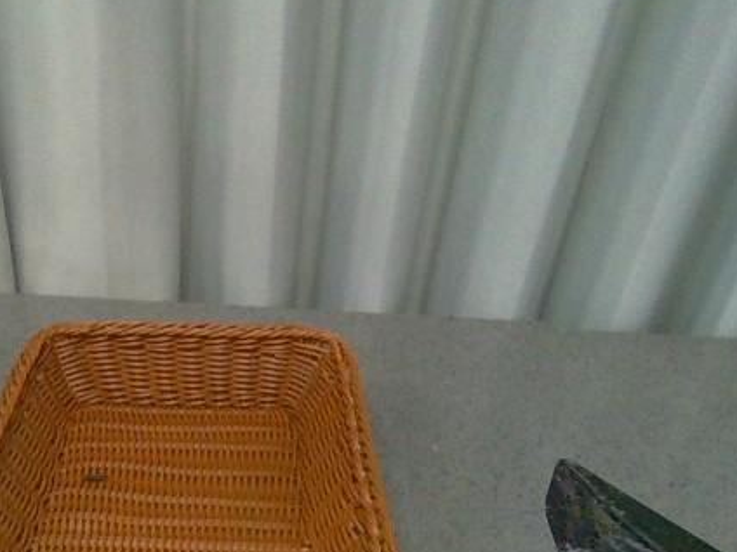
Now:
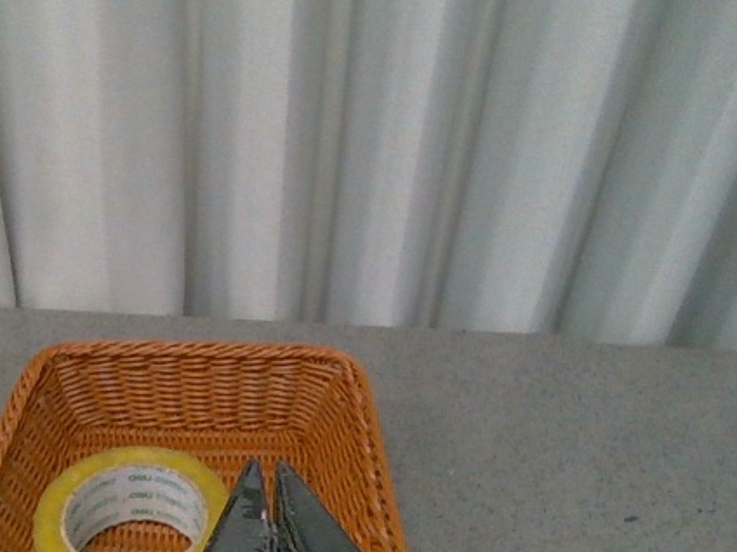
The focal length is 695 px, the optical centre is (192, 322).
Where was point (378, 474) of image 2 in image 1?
[362, 445]
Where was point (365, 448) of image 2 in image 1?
[351, 421]
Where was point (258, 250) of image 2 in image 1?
[251, 238]
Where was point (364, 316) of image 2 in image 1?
[354, 303]
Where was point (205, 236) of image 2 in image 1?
[200, 224]
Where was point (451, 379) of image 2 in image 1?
[437, 362]
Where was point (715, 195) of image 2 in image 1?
[692, 184]
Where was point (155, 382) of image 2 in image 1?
[150, 361]
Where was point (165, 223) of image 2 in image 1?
[161, 210]
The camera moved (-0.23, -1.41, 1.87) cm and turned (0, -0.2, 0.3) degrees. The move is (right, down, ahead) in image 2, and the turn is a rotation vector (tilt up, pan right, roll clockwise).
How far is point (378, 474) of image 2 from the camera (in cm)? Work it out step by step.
In image 1: (362, 445)
Lens distortion: small
Without the rotation = (362, 445) rotated by (0, 0.2, -0.3) degrees = (365, 444)
Shift in y = 444 - 474 = -30 px
Pixels from centre = 444 - 322 = 122 px
Depth = (focal length × move down - pixels from centre × move ahead) / shift = (695 × (-1.41) - 122 × 1.87) / (-30) = (-979.95 - 228.14) / (-30) = -1208.09 / (-30) = 40.3 cm
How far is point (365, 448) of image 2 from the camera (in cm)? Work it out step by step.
In image 1: (351, 421)
Lens distortion: small
Without the rotation = (351, 421) rotated by (0, 0.2, -0.3) degrees = (354, 420)
Shift in y = 420 - 448 = -28 px
Pixels from centre = 420 - 322 = 98 px
Depth = (focal length × move down - pixels from centre × move ahead) / shift = (695 × (-1.41) - 98 × 1.87) / (-28) = (-979.95 - 183.26) / (-28) = -1163.21 / (-28) = 41.5 cm
